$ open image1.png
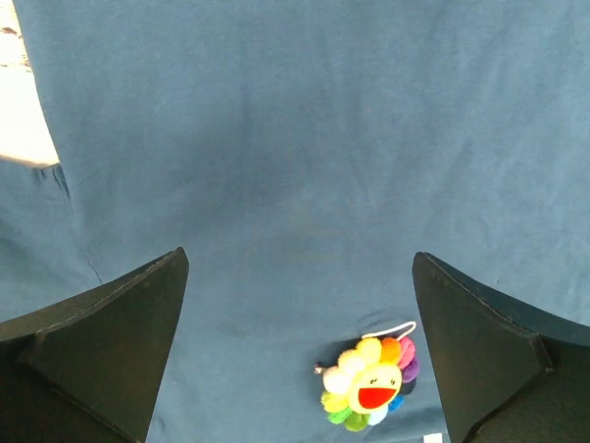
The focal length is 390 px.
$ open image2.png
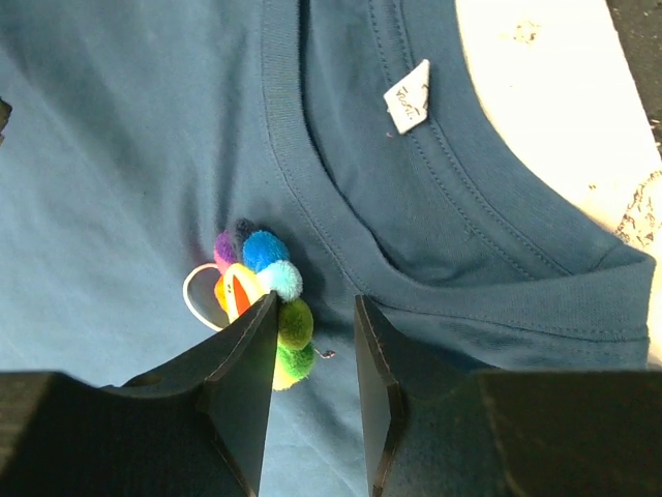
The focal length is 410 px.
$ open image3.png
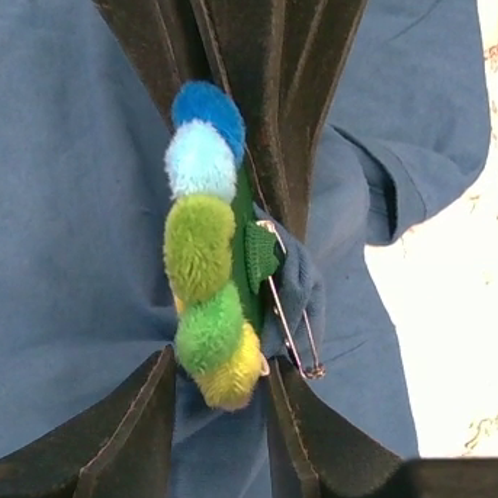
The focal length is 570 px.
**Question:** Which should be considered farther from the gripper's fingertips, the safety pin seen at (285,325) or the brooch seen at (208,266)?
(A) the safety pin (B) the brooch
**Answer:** B

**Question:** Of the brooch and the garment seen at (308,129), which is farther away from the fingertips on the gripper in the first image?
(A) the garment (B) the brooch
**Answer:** B

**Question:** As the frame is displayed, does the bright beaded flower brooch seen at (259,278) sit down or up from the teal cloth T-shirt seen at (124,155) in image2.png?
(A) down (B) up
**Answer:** A

